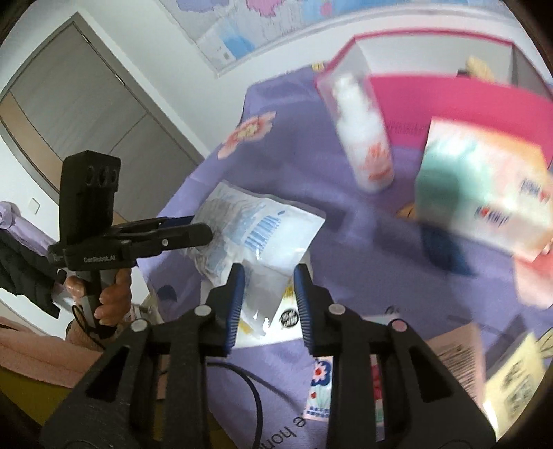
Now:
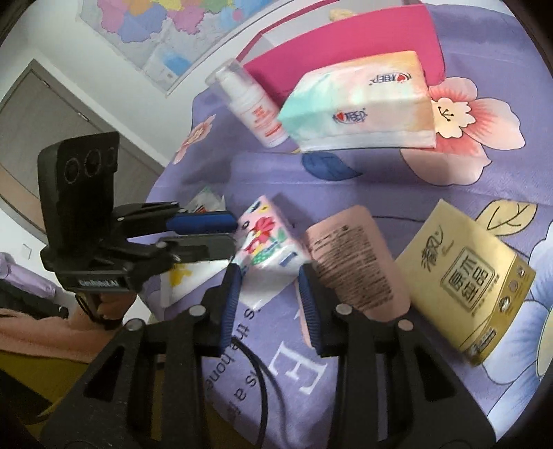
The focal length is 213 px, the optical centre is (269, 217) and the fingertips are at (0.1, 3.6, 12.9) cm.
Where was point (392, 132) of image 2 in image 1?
[513, 241]
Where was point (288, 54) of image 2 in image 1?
[417, 88]
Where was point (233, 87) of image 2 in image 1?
[354, 110]
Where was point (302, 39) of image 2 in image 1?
[437, 81]
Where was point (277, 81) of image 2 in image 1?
[390, 109]
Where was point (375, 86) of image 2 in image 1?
[525, 197]
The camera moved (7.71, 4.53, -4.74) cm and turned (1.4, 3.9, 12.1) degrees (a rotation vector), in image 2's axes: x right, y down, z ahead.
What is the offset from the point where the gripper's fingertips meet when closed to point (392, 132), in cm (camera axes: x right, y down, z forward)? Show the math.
In image 1: (513, 241)
Lens distortion: too large to triangulate
Depth by eye: about 12.7 cm
Right of the camera: about 9.0 cm
Down from the camera: about -6.2 cm
Offset = (right, down, depth) - fingertips = (9.0, -6.2, 12.7) - (0.1, 3.6, 12.9) = (8.9, -9.8, -0.2) cm
Would the fingertips close on that exact spot? no
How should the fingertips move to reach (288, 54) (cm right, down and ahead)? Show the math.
In image 1: (417, 88)
Lens distortion: too large to triangulate
Depth by eye: about 18.6 cm
Right of the camera: about 2.2 cm
Down from the camera: about -18.3 cm
Offset = (right, down, depth) - fingertips = (2.2, -18.3, 18.6) - (0.1, 3.6, 12.9) = (2.1, -21.9, 5.7) cm
Would the fingertips close on that exact spot? no
